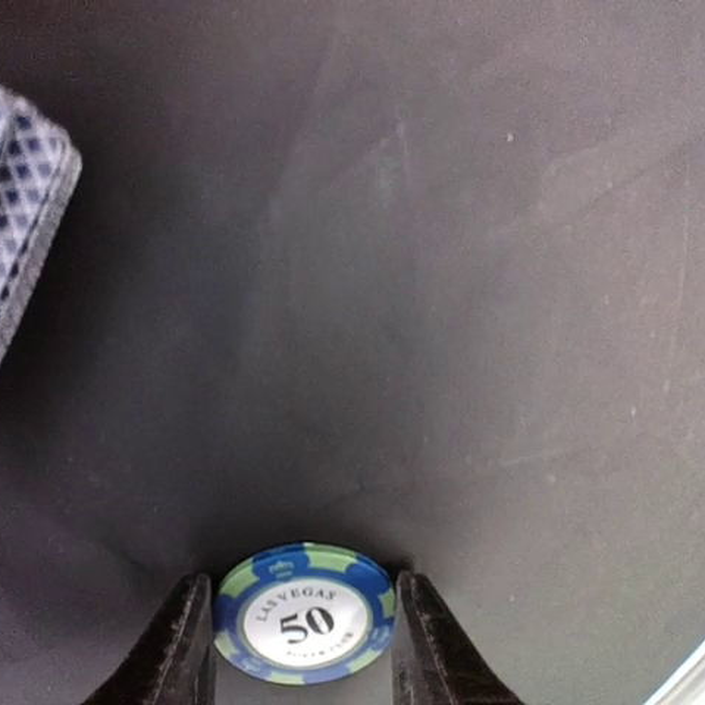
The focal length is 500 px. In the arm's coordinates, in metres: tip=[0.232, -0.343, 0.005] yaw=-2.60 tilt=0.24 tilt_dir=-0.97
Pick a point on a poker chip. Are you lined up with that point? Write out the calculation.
Poker chip: at (304, 610)
Where the gripper would land: (304, 599)
Error right in the image ≈ 0.000 m
Error up in the image ≈ 0.002 m
Image right, in the arm's axes = (cos(yaw), sin(yaw)) = (cos(-2.60), sin(-2.60)) = (-0.857, -0.516)
Image up, in the arm's axes = (-sin(yaw), cos(yaw)) = (0.516, -0.857)
Move = error right · image right + error up · image up = 0.000 · (-0.857, -0.516) + 0.002 · (0.516, -0.857) = (0.001, -0.002) m
Goal = tip + move = (0.232, -0.343) + (0.001, -0.002) = (0.233, -0.345) m
Length of the move = √(0.001² + (-0.002)²) = 0.002 m
Lined up (within 0.02 m)? 0.002 < 0.02, so yes
